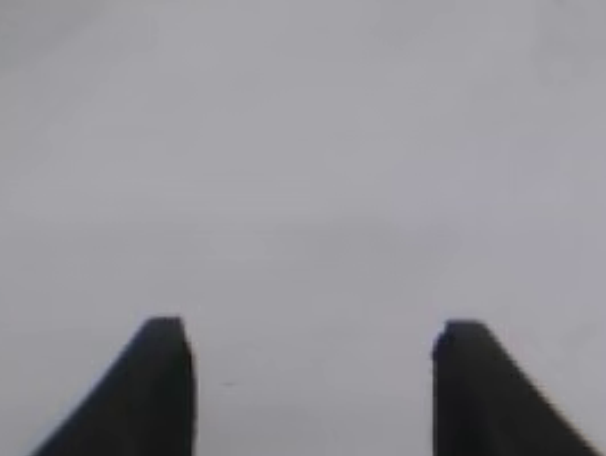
camera-to-pixel (x=408, y=304) distance:
15 inches
pixel (x=538, y=153) / pixel (x=194, y=249) distance:
5 inches
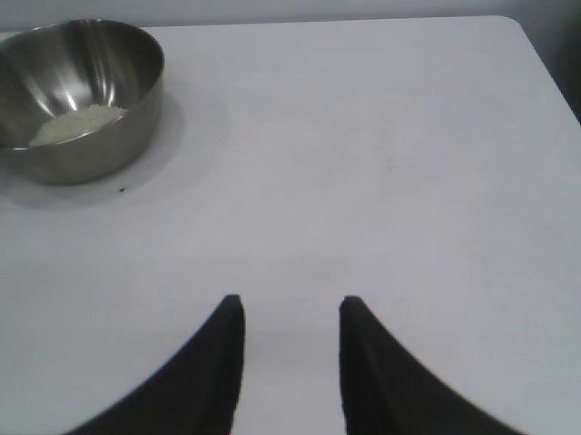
camera-to-rice container located at (x=83, y=136) distance:
15 inches
pixel (x=109, y=236) / the rice container located at (x=83, y=136) distance:
4 inches
